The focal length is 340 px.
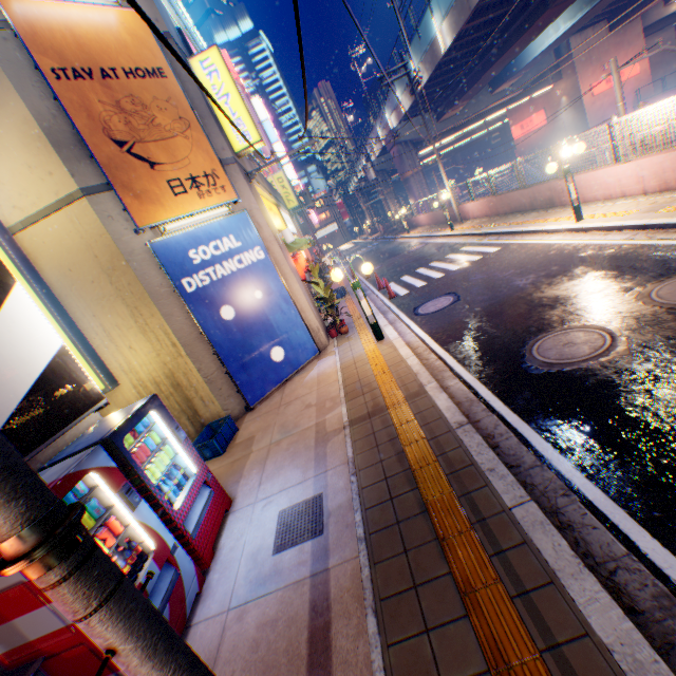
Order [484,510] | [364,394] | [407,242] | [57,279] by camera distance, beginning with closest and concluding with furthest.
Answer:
[484,510]
[364,394]
[57,279]
[407,242]

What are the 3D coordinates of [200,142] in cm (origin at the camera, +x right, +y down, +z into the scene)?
(-333, -473, 816)

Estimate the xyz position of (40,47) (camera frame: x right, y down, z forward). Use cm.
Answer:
(-552, -540, 627)

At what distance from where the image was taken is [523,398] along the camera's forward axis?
4711 mm

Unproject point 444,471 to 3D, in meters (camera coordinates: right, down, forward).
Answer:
(1.22, 1.54, 3.89)

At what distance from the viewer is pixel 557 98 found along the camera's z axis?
34.4 metres

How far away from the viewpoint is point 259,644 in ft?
10.0

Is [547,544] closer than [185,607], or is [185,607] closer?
[547,544]

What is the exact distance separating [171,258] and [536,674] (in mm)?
8185

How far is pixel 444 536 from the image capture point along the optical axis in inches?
125

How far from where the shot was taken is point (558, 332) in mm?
5820

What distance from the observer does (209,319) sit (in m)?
7.84

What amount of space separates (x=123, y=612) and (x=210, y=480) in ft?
12.5

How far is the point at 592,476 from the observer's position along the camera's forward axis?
328 centimetres

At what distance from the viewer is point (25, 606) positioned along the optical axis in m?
2.62

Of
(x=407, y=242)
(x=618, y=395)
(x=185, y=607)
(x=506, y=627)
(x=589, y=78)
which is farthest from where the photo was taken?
(x=589, y=78)

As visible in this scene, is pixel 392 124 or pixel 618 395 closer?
pixel 618 395

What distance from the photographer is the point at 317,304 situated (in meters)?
11.7

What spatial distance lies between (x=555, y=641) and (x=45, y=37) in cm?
1107

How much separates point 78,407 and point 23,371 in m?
0.72

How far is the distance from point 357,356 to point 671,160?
31.0ft

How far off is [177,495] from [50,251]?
19.5ft

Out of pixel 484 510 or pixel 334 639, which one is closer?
pixel 334 639
